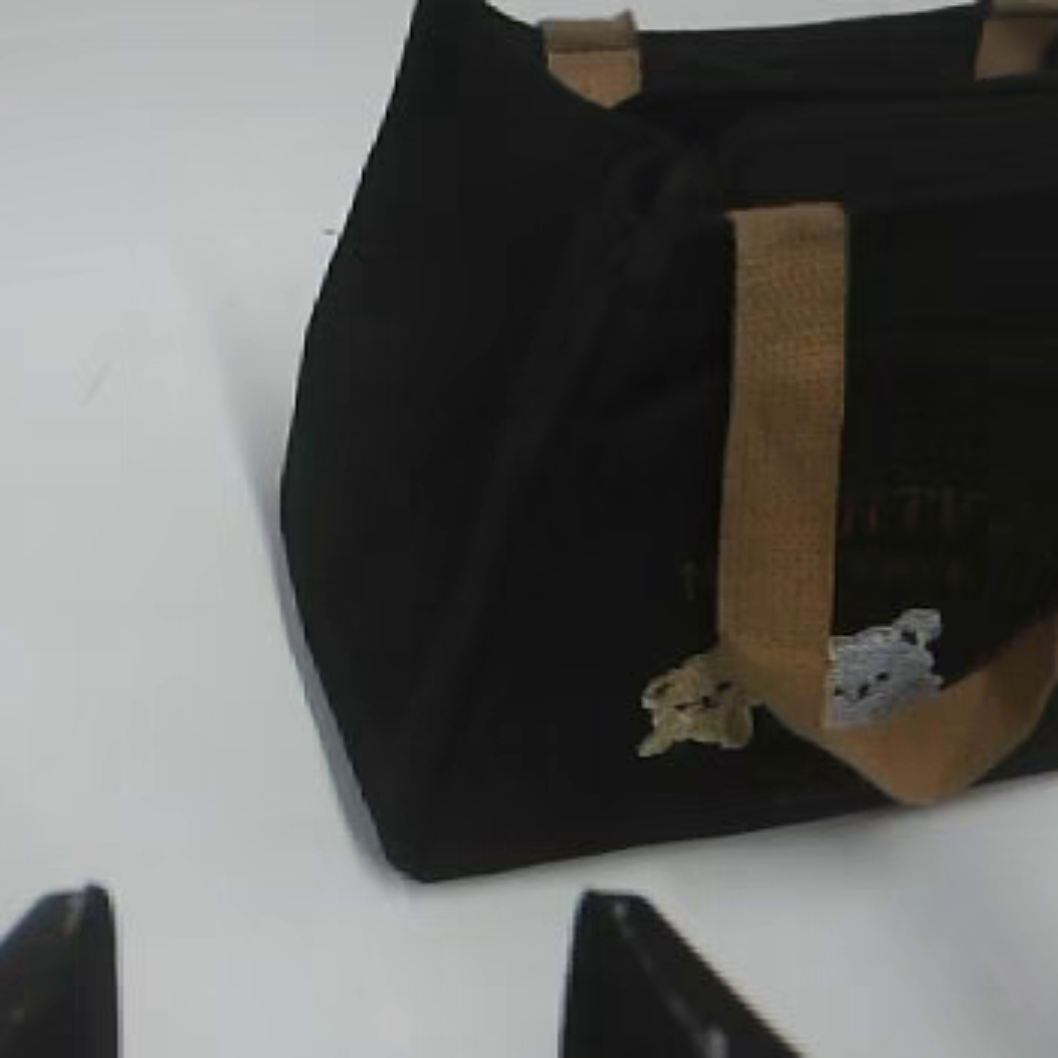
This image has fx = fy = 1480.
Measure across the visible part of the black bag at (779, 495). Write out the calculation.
True size: about 23.2 cm
Edge pixels: (779, 28), (779, 827)
Apparent size = 827 - 28 = 799 px
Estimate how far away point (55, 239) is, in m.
0.664
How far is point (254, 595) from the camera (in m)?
0.524
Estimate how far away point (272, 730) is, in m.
0.483
